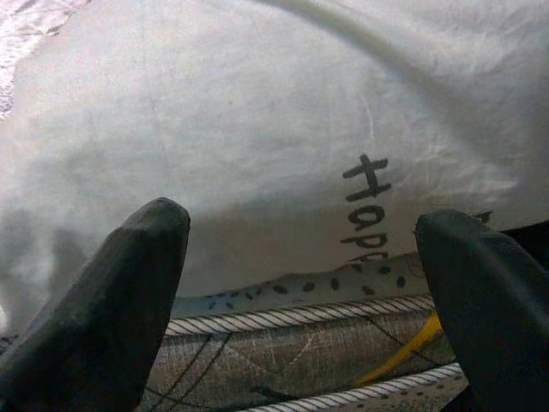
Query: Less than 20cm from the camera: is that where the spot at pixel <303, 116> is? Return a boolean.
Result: true
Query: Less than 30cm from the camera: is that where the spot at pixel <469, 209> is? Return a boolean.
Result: true
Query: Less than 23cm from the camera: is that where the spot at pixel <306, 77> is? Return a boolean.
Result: true
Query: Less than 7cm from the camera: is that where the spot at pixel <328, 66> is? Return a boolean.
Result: false
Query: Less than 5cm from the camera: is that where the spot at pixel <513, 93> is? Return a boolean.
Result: false
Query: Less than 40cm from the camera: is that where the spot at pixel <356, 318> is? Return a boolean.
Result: true
